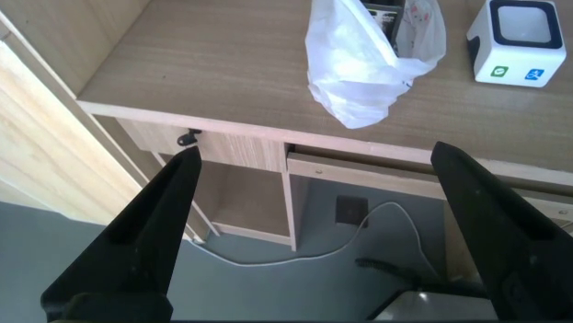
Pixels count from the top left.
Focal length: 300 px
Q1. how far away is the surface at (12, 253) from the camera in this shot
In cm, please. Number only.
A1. 113.5

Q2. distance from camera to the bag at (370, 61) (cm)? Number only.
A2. 32.5

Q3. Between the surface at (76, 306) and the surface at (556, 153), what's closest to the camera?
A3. surface at (76, 306)

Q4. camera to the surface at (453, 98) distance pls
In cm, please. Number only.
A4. 44.5

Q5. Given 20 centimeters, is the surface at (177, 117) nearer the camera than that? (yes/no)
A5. no

